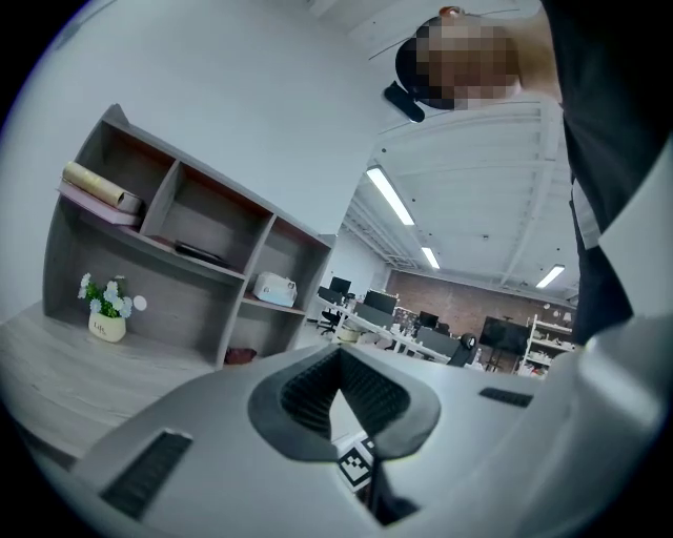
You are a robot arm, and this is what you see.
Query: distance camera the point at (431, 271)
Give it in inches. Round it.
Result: 193 in
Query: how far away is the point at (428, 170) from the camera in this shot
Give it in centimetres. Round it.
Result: 169 cm
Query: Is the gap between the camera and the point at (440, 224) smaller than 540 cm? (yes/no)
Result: yes
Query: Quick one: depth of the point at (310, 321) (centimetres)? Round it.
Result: 407 cm
